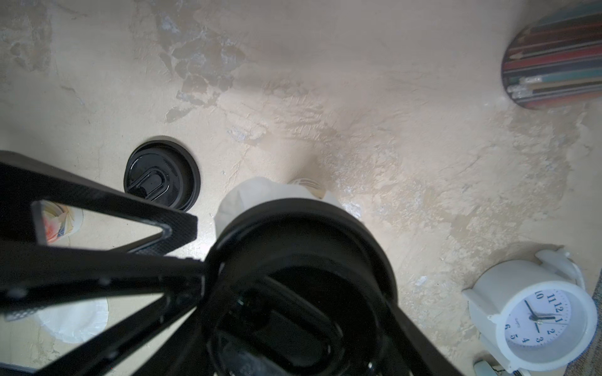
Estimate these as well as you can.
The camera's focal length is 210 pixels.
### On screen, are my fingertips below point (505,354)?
No.

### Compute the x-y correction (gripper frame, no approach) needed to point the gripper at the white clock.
Go 270 mm to the right and 145 mm down.

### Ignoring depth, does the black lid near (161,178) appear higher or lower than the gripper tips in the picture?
In the picture, the black lid near (161,178) appears higher than the gripper tips.

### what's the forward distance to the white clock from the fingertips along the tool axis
Around 95 mm forward.

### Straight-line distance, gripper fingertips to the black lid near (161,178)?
Close to 227 mm.

